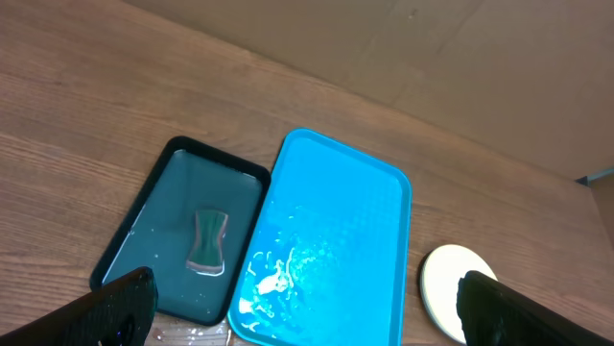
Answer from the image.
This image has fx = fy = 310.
So how far away from us is the spot at (148, 149) in this picture (cm)?
Depth: 54.1 cm.
How far does the camera sit from the spot at (178, 219) (cm)?
Its depth is about 50.2 cm.
Give me the depth of the spot at (119, 126). Give it in cm.
I'd say 54.1 cm.
Which object has the greater depth, the spot at (36, 265) or the spot at (359, 328)?
I'd go with the spot at (359, 328).
